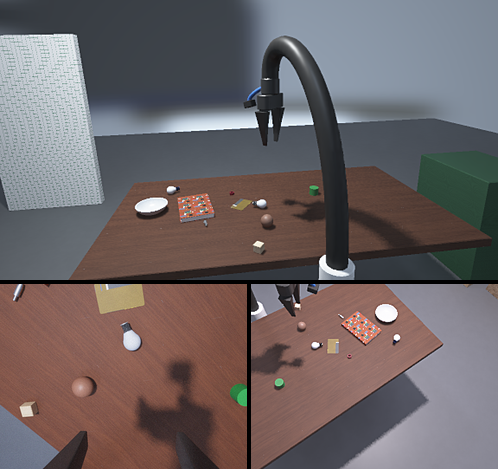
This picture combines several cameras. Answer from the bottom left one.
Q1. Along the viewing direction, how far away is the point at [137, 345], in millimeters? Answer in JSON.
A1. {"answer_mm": 354}

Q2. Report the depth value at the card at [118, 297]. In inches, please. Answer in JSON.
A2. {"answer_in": 14.0}

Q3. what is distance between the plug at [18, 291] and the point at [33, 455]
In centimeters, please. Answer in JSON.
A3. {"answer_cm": 121.0}

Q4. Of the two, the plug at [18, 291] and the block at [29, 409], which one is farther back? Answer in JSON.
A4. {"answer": "block"}

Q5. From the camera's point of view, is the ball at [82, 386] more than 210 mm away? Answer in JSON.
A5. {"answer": true}

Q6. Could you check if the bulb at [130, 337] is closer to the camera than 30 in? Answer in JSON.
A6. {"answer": true}

